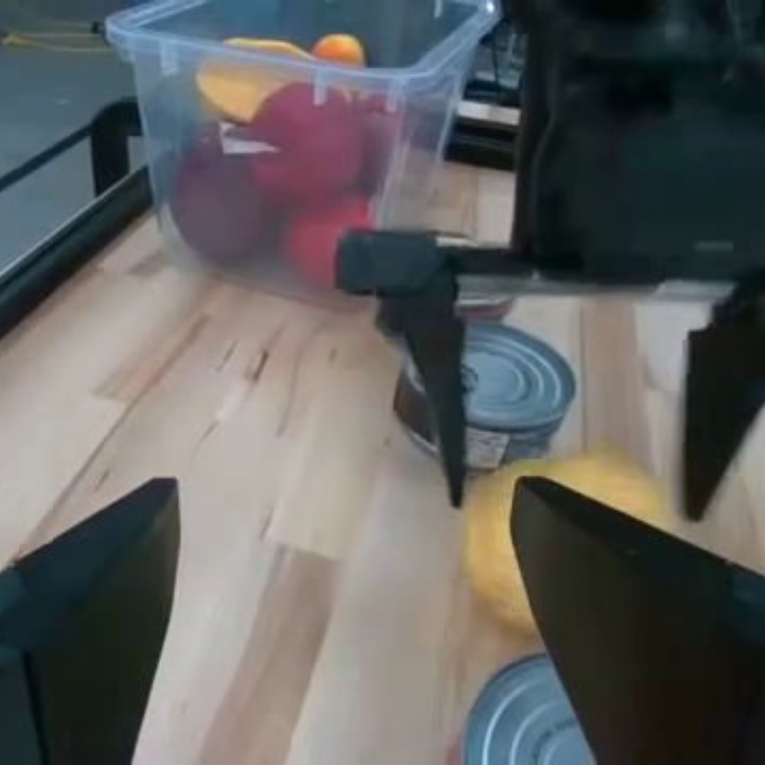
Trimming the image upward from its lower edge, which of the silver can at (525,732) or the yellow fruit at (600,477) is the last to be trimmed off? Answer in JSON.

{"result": "the yellow fruit"}

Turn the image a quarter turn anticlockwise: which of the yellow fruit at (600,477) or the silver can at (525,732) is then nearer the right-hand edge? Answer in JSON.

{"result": "the silver can"}

